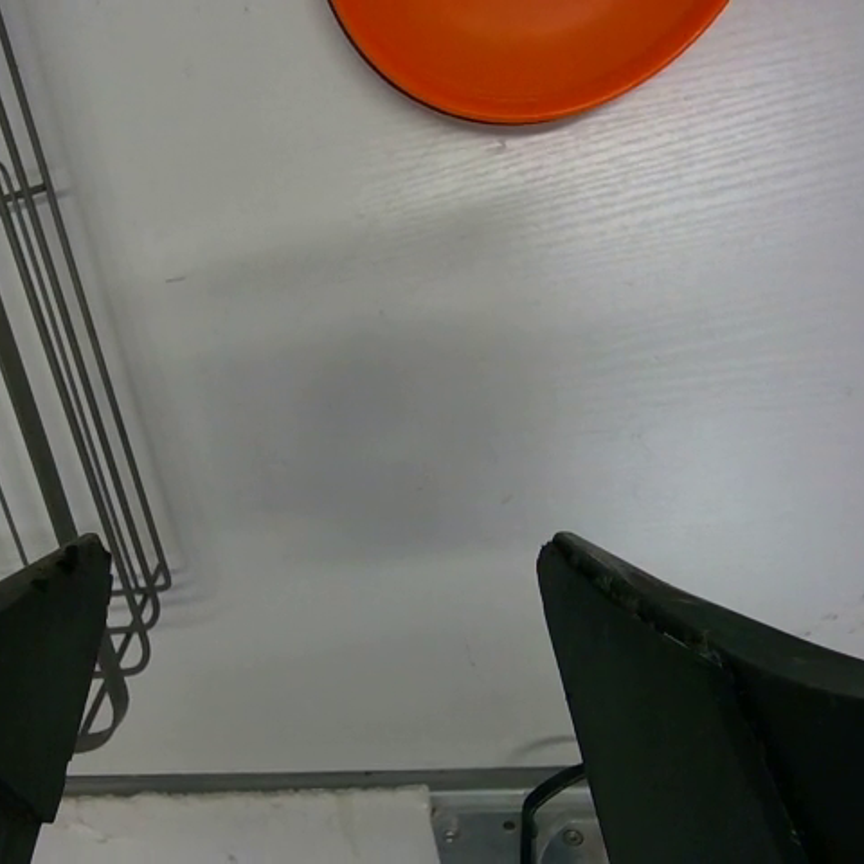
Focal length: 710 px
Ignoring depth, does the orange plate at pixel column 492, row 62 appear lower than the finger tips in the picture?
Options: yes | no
no
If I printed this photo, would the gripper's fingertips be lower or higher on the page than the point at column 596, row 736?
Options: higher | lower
higher
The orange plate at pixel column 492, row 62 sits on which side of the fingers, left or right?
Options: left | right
right
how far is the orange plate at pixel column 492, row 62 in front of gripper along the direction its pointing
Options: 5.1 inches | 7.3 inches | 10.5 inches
7.3 inches
